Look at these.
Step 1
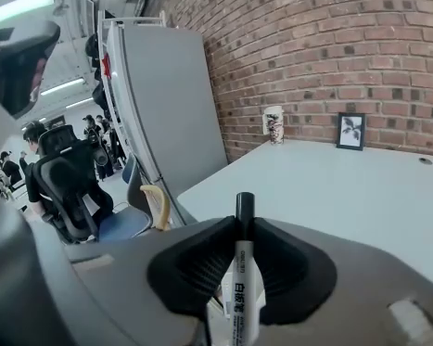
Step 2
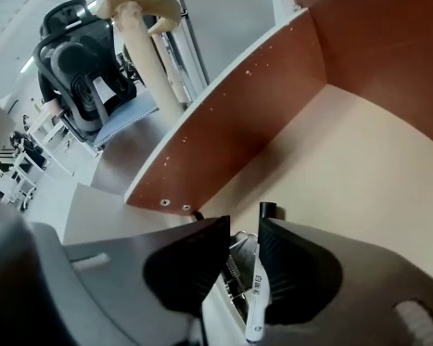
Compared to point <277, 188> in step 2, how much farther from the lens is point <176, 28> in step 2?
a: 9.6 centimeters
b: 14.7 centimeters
b
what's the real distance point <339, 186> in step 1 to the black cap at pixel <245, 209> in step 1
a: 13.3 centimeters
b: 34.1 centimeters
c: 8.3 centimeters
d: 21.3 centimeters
b
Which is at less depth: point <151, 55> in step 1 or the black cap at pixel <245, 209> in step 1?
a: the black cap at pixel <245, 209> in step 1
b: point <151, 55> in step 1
a
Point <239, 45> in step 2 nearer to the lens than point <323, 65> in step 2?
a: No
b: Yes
a
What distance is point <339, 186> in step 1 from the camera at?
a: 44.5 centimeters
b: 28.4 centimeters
b
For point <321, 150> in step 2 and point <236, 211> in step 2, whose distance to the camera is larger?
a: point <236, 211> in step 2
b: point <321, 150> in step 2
a
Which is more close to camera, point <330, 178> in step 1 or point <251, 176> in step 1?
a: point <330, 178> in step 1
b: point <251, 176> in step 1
a
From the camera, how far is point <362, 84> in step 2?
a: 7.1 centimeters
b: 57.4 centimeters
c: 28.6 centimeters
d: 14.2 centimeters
a
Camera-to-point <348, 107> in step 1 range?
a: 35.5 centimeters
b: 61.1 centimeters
a
